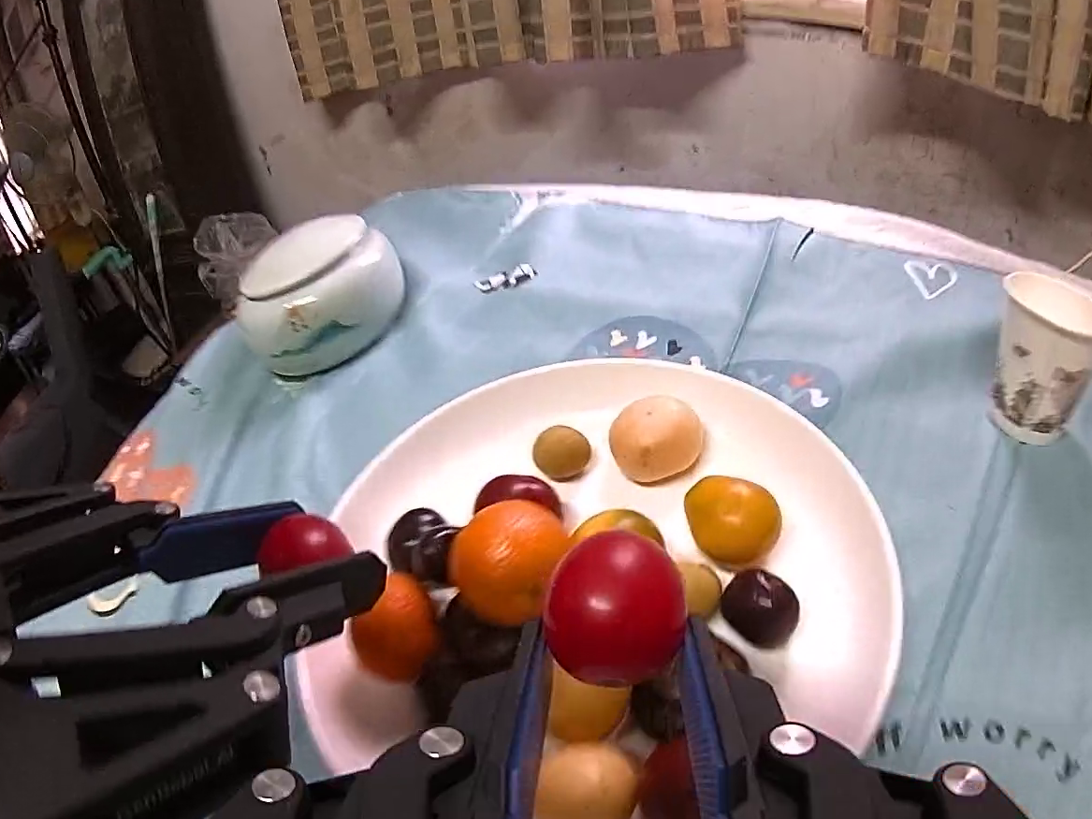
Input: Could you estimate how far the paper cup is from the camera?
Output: 22.0 centimetres
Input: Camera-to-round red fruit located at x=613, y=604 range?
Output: 10.7 centimetres
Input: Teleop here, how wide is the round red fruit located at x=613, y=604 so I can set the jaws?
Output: 2.8 centimetres
